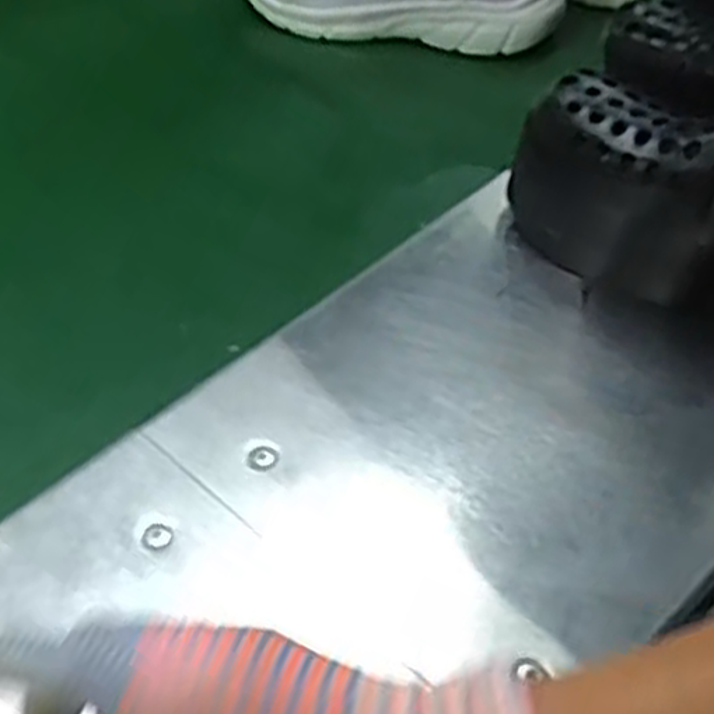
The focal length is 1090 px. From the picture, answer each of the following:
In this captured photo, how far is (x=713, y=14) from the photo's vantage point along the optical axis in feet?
1.83

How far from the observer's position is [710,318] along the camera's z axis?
1.796ft

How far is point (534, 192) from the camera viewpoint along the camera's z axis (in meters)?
0.57

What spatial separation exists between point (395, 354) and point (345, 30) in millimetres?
364

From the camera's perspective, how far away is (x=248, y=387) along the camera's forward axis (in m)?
0.54

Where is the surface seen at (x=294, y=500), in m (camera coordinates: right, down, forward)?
(-0.028, 0.064, 0.490)

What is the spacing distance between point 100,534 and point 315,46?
47.7 centimetres

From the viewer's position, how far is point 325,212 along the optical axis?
71.3 cm

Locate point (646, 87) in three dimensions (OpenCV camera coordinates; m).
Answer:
(0.143, -0.134, 0.544)

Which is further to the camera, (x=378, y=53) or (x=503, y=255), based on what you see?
(x=378, y=53)

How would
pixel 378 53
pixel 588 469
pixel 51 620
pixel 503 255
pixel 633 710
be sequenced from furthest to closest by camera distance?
1. pixel 378 53
2. pixel 503 255
3. pixel 588 469
4. pixel 51 620
5. pixel 633 710

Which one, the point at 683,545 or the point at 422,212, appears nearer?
the point at 683,545

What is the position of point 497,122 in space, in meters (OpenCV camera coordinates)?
(0.105, -0.175, 0.812)

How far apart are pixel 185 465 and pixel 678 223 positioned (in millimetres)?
254

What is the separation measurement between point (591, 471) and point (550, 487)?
0.066 ft

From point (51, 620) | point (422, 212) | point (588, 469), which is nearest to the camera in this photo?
point (51, 620)

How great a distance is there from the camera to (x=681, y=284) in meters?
0.54

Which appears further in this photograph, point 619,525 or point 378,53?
point 378,53

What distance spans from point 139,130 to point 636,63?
0.36 meters

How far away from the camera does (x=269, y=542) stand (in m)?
0.47

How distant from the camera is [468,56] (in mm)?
806

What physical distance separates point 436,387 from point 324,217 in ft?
0.72

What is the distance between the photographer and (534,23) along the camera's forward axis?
0.79 metres
